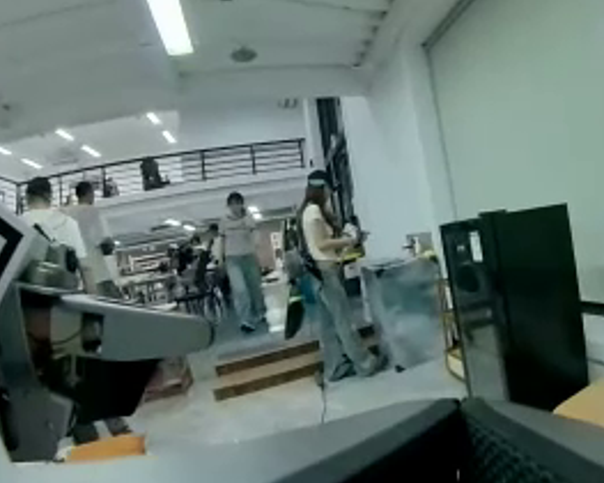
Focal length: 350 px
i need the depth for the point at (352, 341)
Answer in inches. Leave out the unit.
100.4

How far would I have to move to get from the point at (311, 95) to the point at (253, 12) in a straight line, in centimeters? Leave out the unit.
112.3

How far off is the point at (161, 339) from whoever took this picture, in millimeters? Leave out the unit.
238

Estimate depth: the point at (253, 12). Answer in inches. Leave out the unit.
96.9

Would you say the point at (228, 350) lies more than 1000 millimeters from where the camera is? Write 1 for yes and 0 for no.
1

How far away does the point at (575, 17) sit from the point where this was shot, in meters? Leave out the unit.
1.050

